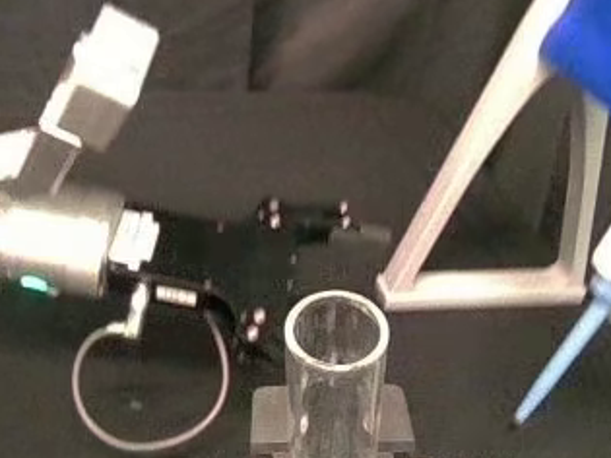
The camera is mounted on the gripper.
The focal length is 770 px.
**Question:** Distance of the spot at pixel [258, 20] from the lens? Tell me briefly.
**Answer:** Close to 788 mm.

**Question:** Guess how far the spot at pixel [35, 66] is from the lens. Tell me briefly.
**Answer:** Roughly 770 mm.

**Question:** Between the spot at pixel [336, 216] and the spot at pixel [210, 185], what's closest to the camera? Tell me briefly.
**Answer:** The spot at pixel [336, 216] sits closer.

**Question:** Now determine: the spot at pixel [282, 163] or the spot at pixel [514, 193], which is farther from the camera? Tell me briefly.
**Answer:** The spot at pixel [514, 193], by depth.

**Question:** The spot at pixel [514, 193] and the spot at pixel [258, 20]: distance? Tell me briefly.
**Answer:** That's roughly 391 mm.

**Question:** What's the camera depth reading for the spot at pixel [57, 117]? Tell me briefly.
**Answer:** About 293 mm.

